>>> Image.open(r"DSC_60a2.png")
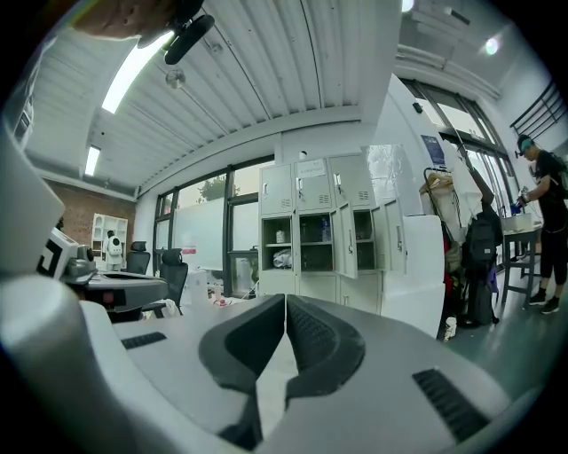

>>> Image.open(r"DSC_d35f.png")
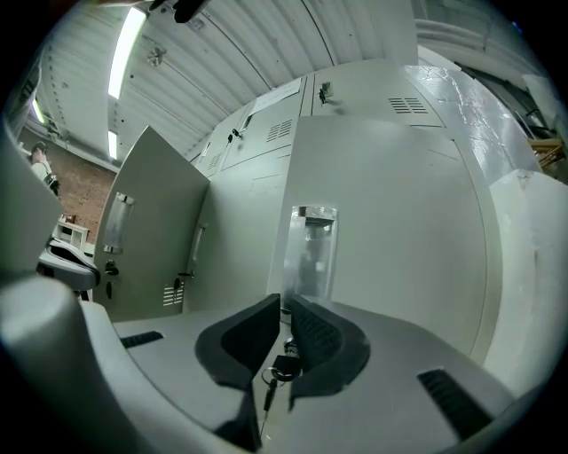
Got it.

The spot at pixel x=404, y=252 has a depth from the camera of 4.8 inches.
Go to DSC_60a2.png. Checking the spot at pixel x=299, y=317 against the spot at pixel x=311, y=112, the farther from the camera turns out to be the spot at pixel x=311, y=112.
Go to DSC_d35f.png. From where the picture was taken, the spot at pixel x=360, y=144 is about 7.1 inches away.
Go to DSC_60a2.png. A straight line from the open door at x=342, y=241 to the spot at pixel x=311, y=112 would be 72.6 inches long.
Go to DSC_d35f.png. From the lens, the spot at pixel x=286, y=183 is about 9.0 inches away.
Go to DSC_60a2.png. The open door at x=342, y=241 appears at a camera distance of 30.7 inches.
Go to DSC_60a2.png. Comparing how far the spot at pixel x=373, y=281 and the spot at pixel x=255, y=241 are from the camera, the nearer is the spot at pixel x=373, y=281.
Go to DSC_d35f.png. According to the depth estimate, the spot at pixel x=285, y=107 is 12.8 inches from the camera.
